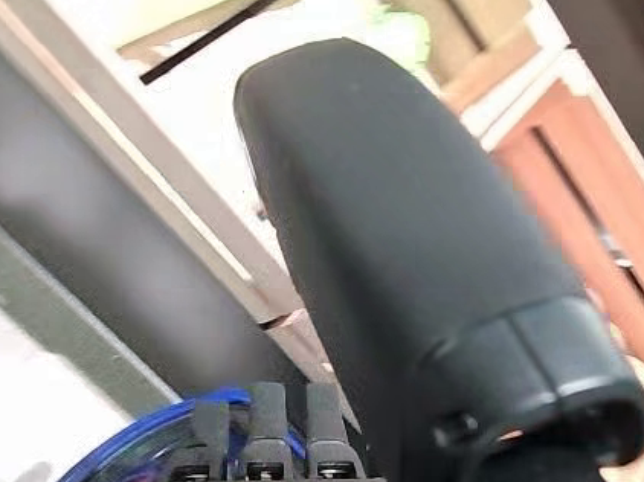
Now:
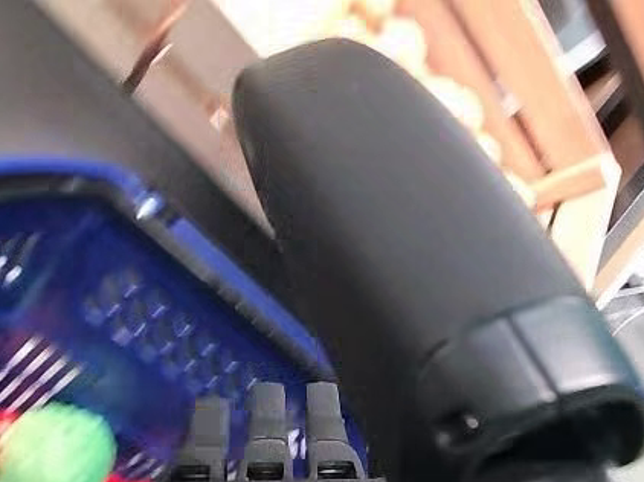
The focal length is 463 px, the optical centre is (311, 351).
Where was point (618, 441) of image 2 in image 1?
on the gripper
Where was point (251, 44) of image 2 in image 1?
hidden
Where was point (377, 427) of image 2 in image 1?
on the gripper
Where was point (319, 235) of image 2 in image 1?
on the gripper
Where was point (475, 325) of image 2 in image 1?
on the gripper
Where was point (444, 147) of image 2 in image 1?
on the gripper
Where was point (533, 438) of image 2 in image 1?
on the gripper
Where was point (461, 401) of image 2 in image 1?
on the gripper
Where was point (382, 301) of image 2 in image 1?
on the gripper
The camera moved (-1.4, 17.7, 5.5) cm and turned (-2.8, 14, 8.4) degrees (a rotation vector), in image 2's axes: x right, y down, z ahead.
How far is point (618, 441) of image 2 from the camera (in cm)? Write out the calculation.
Same point in image 1: it moves with the camera, so can't triangulate
Depth ≈ 5.2 cm
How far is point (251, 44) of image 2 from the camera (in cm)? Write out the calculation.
Same point in image 1: hidden, so can't triangulate
Depth ≈ 28.0 cm
